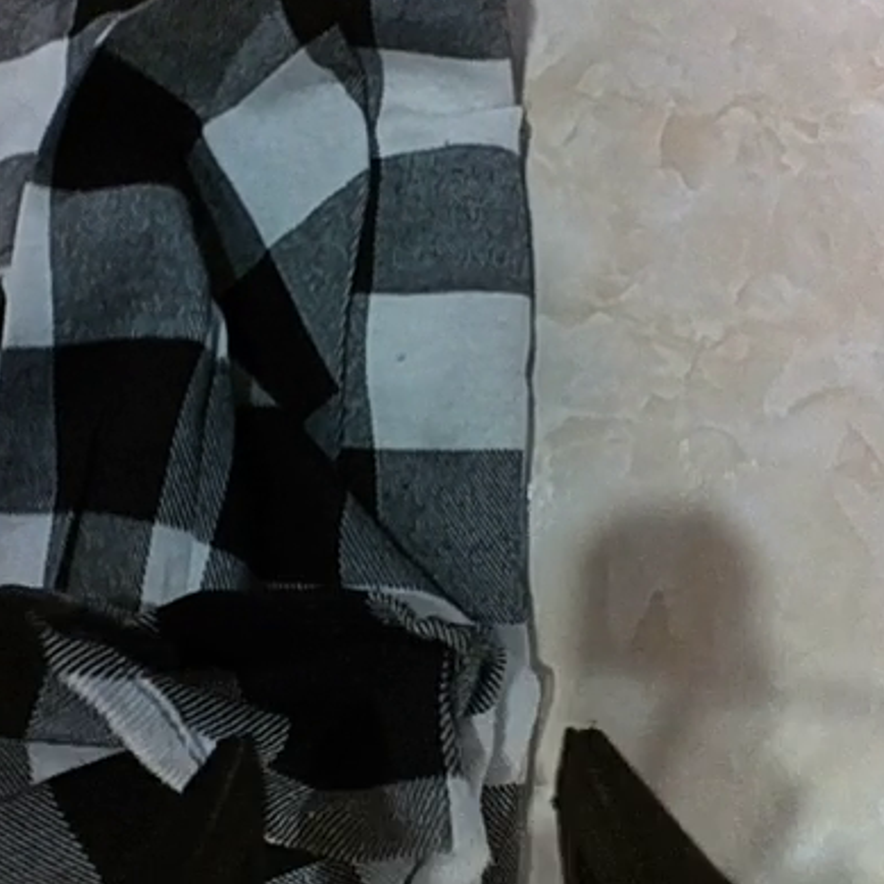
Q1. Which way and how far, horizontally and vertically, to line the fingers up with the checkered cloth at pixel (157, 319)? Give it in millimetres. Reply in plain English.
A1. 53 millimeters to the left and 30 millimeters up in the gripper's own frame.

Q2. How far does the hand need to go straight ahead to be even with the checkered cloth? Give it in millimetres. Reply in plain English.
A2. Approx. 89 millimeters.

